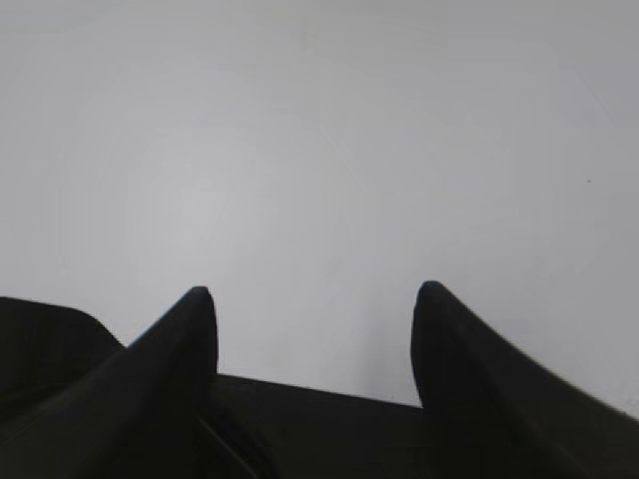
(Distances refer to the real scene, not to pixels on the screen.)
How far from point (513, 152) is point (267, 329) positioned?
20.9cm

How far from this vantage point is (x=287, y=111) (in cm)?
34.7

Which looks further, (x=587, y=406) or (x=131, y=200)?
(x=131, y=200)

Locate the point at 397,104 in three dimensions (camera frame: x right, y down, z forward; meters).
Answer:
(0.054, -0.084, 0.351)

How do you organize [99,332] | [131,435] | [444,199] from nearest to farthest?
[131,435], [99,332], [444,199]

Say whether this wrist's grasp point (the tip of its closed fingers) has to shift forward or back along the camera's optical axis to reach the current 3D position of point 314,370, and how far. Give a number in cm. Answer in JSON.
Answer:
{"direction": "forward", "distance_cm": 18.3}

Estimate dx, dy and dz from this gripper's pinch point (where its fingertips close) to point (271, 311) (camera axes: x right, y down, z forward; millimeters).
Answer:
(-31, 32, 191)

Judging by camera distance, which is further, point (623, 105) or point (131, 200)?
point (623, 105)

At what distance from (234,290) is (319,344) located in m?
0.064

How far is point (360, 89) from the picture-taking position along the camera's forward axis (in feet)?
1.158

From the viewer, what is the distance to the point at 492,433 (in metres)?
0.074

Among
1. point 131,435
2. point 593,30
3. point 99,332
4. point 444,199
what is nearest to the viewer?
point 131,435

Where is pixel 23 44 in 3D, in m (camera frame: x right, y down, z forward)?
(-0.214, -0.127, 0.354)

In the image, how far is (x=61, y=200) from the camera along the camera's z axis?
1.074 feet

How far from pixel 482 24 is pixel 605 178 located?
0.142 meters

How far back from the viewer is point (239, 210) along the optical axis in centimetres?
32.9

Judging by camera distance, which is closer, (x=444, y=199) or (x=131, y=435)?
(x=131, y=435)

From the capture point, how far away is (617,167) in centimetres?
34.5

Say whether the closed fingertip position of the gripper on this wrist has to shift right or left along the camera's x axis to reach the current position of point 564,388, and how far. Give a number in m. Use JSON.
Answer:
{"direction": "right", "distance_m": 0.038}

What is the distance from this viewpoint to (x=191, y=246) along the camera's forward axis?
0.322m

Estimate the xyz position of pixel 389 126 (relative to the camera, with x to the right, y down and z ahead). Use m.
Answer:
(0.048, -0.067, 0.347)

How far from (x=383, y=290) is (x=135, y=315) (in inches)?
6.24

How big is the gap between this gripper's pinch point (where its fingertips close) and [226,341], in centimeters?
20.1

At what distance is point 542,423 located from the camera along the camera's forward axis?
6.6 cm

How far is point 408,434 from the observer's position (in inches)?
11.49

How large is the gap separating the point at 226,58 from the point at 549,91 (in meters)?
0.235

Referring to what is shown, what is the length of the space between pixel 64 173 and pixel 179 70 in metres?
0.106
